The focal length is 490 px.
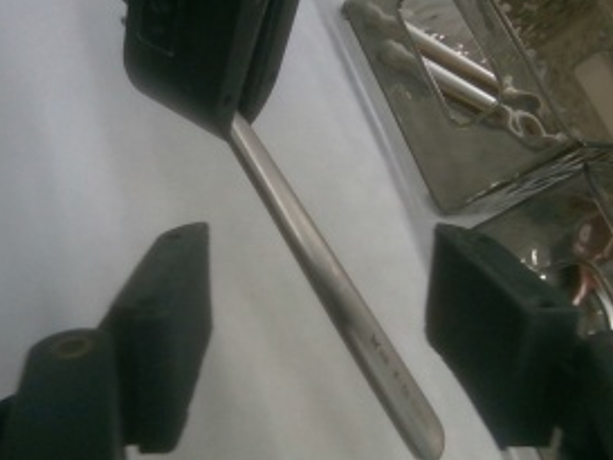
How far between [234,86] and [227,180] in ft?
0.332

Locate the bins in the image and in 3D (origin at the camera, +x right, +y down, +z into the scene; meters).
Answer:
[517, 102], at (0.097, -0.059, 0.230)

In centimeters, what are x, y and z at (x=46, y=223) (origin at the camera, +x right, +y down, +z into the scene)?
(-7.8, -0.2, 14.0)

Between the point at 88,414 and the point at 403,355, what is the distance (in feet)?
0.563

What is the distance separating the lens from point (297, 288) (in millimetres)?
189

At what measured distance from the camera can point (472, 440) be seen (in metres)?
0.212

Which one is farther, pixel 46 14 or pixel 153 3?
pixel 46 14

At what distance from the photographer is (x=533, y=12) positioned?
39.8 centimetres

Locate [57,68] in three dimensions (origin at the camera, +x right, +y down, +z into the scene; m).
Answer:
(-0.087, -0.056, 0.164)

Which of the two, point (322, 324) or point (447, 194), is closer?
point (322, 324)

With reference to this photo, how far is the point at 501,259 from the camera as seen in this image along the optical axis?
0.287 feet

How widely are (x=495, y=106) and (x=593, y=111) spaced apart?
0.263m

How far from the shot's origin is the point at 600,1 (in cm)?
41.8

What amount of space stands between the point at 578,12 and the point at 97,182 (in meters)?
0.434

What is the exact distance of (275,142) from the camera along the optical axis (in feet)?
0.707

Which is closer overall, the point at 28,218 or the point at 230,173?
the point at 28,218

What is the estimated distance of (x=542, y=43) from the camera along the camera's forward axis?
45.1 centimetres

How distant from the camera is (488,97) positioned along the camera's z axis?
23.9 cm
